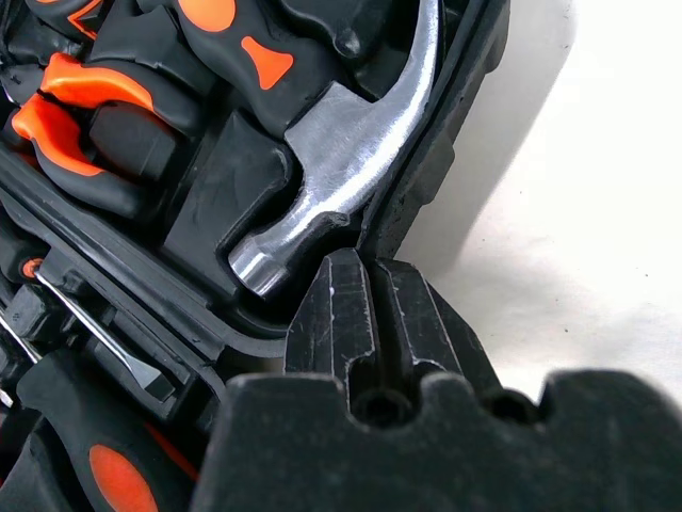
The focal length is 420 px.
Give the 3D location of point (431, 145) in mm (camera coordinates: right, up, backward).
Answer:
(25, 28, -111)

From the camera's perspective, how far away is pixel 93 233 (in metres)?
0.153

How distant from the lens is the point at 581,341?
10.4 cm

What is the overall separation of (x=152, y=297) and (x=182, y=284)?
0.052ft

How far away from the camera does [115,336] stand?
149mm

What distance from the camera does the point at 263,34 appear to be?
0.127 meters

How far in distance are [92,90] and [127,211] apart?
52 mm

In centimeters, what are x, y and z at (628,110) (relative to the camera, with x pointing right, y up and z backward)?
(7.7, 3.8, -11.0)

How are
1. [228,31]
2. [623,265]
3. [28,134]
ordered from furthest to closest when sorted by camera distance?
[28,134], [228,31], [623,265]

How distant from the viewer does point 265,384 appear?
6.3cm

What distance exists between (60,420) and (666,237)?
18.7 centimetres

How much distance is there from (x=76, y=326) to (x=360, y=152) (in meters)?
0.131

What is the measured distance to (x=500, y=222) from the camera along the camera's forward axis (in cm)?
11.6

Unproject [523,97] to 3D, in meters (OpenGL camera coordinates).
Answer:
(0.053, 0.044, -0.119)

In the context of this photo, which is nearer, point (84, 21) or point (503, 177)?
point (503, 177)

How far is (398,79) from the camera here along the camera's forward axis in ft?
0.376

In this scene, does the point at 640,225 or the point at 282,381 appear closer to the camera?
the point at 282,381

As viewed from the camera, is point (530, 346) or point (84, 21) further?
point (84, 21)

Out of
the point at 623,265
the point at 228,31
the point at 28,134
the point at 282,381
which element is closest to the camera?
the point at 282,381

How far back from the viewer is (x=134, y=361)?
0.141 metres

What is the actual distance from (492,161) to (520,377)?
59mm

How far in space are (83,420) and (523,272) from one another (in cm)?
14.3

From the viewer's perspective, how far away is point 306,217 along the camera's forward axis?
12.1 centimetres
